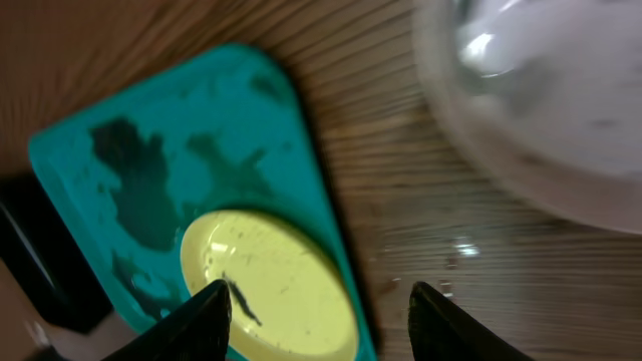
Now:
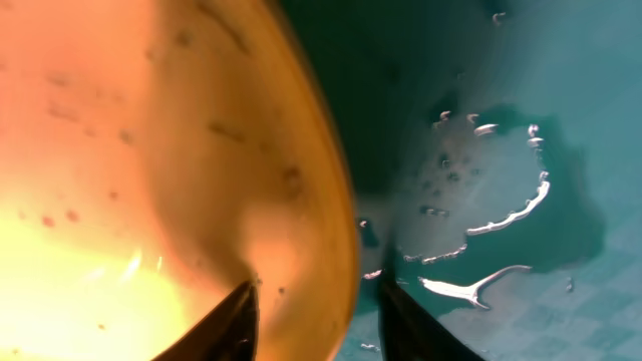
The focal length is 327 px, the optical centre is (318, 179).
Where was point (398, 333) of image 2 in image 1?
on the gripper
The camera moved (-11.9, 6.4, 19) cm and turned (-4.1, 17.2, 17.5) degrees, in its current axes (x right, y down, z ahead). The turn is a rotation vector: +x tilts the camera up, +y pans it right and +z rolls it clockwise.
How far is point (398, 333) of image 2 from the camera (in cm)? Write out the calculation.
In image 1: it moves with the camera, so can't triangulate
Depth ≈ 7.5 cm
